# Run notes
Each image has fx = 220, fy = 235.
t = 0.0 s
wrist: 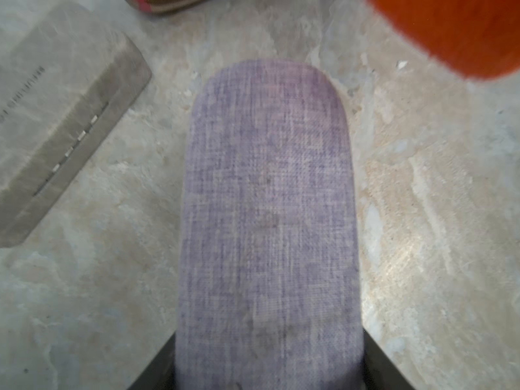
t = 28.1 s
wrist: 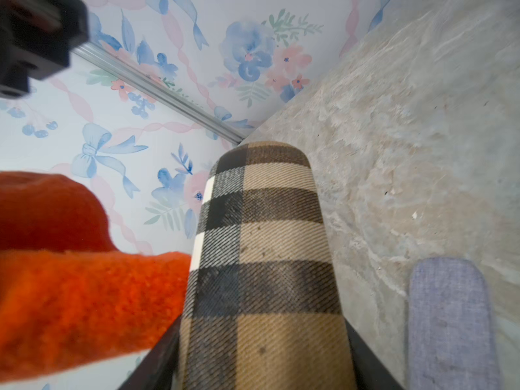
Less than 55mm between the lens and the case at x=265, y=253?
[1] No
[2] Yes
[1]
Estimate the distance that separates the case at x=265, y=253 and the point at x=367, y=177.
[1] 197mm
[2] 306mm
[2]
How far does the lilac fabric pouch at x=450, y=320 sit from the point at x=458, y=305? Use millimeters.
14mm
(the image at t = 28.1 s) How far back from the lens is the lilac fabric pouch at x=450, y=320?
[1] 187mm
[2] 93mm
[1]
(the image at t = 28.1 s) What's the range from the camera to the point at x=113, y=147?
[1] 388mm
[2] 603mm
[2]
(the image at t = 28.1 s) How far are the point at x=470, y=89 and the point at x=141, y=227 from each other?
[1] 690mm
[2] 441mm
[1]
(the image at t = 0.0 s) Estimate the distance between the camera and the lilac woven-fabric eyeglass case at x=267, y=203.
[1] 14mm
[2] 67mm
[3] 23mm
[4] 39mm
[2]
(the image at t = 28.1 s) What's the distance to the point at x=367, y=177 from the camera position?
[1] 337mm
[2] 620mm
[1]
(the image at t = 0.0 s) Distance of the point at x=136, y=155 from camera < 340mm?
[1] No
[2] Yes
[2]
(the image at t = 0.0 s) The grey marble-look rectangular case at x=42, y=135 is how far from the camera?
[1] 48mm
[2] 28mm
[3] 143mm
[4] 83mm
[3]
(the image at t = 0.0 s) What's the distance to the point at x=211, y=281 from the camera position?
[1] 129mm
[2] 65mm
[2]
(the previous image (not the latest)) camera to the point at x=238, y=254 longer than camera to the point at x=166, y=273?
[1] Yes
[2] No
[2]
